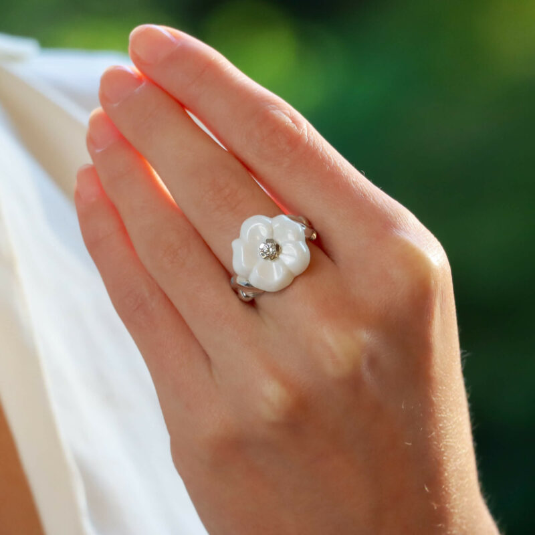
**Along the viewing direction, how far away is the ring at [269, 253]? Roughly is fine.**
18 centimeters

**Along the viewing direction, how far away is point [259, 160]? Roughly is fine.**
19 centimeters

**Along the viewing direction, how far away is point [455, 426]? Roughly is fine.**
20 centimeters

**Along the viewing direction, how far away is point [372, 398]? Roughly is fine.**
18 centimeters

